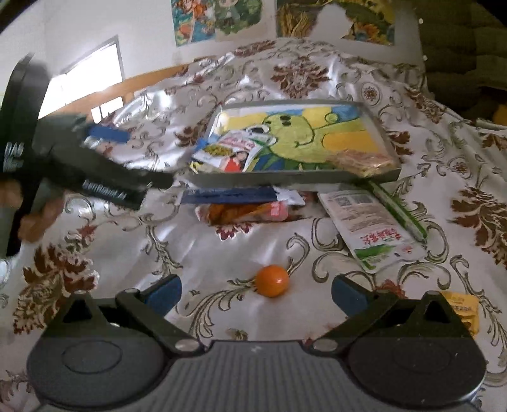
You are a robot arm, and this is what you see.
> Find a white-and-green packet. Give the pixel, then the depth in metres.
x=370, y=228, 0.279 m
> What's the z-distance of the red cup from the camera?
I can't tell, because I don't see any red cup.
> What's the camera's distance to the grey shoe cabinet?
The camera can't see the grey shoe cabinet from here.
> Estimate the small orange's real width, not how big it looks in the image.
Roughly 0.037 m.
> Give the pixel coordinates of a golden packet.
x=361, y=160
